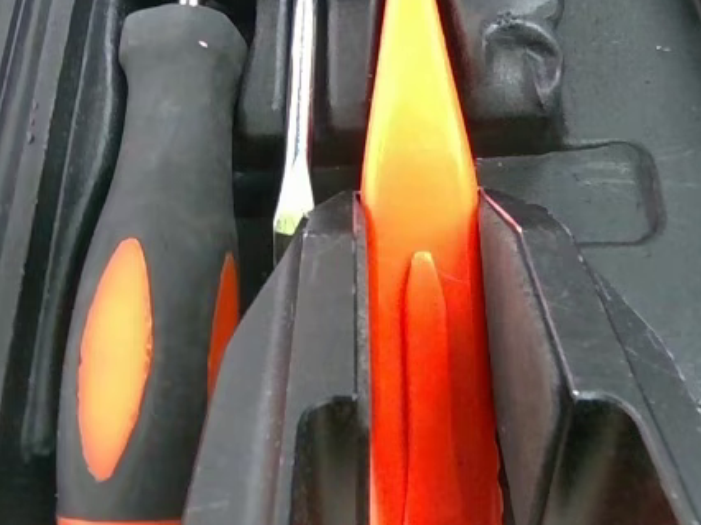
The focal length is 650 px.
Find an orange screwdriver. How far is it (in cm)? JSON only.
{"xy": [433, 445], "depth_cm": 7.8}
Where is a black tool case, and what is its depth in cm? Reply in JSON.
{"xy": [670, 46], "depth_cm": 12.2}
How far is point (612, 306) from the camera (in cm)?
6.9
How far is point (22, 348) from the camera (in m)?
0.10
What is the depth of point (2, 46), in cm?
11.3
